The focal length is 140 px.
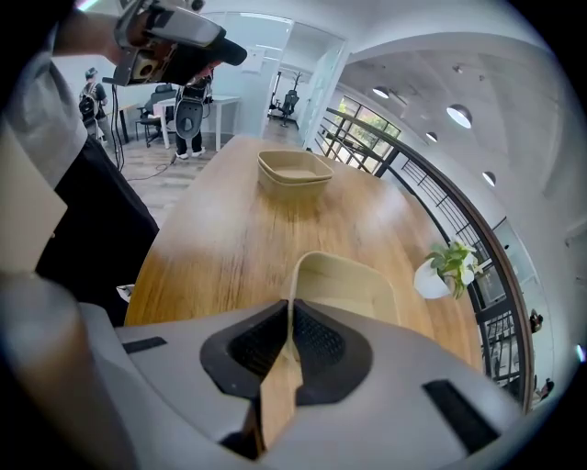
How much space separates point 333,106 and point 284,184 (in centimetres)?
565.9

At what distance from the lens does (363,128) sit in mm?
1272

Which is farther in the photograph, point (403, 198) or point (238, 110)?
point (238, 110)

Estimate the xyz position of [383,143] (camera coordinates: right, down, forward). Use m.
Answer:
(3.391, -3.445, 4.114)

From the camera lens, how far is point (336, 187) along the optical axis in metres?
0.386

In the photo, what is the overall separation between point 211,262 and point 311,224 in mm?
185

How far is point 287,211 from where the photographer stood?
26.8 centimetres

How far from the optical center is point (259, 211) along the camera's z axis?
0.248 metres

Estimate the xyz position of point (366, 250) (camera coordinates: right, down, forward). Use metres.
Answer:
(0.155, 0.032, 0.272)

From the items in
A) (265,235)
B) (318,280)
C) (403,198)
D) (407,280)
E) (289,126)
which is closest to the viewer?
(318,280)

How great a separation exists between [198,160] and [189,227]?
1.987 m

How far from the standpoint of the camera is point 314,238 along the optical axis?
0.816ft

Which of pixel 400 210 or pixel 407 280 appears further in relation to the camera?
pixel 400 210

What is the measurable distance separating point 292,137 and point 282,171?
356.4cm

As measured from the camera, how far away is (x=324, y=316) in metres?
0.081

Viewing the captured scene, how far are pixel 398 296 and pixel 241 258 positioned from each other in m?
0.299

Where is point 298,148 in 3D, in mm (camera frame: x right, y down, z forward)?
(18, -344, 497)

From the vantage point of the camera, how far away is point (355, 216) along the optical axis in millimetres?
331

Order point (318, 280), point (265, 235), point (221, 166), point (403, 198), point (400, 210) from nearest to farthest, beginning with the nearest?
point (318, 280), point (265, 235), point (221, 166), point (400, 210), point (403, 198)

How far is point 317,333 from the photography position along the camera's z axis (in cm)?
7.5

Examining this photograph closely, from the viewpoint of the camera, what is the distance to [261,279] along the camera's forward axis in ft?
0.590

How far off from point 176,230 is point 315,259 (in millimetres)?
209

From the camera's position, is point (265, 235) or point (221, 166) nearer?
point (265, 235)
